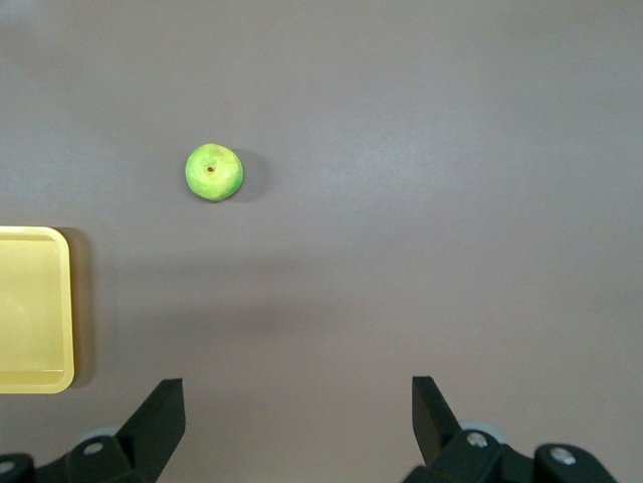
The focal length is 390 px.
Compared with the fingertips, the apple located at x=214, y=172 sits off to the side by 138 mm to the left.
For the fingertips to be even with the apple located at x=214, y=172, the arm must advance 395 mm.
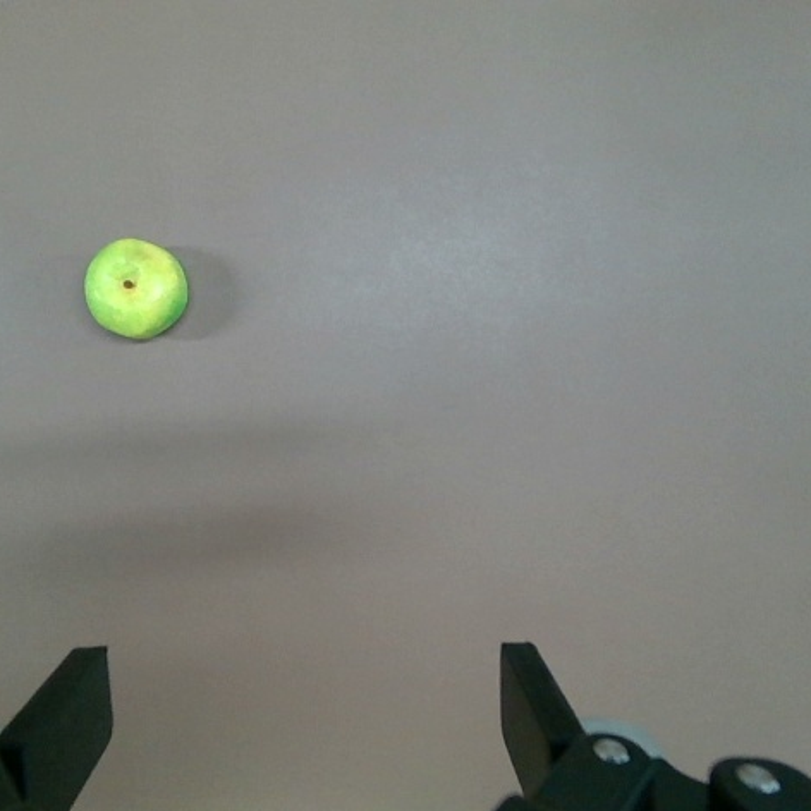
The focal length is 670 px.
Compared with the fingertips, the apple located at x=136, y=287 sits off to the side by 155 mm to the left.
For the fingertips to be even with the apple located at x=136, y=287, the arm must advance 381 mm.
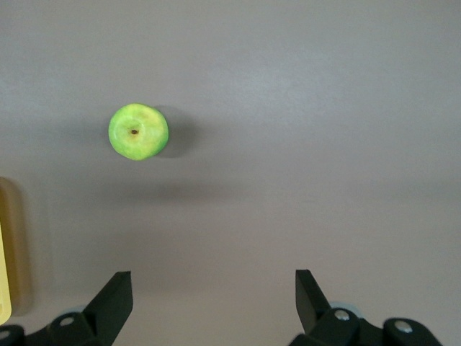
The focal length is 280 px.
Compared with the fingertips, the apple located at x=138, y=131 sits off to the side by 113 mm to the left.
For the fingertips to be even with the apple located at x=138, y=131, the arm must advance 225 mm.
